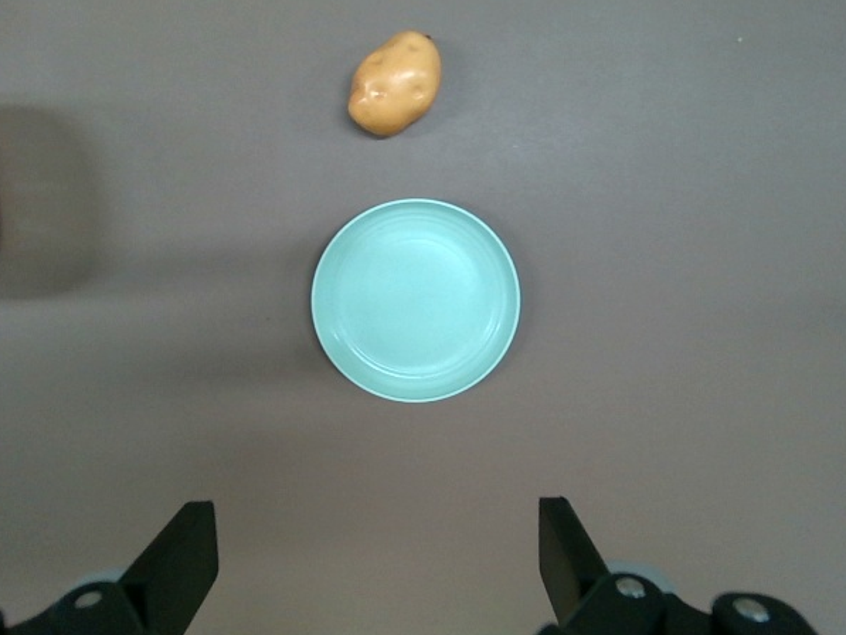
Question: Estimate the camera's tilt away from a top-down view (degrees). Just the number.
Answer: 13

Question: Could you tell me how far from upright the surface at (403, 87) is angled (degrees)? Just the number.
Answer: 79

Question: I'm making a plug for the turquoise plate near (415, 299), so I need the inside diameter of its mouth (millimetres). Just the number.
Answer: 180

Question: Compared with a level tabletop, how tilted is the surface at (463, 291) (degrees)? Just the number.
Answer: 2

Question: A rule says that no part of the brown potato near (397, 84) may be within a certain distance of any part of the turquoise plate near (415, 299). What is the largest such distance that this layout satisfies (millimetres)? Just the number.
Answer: 58

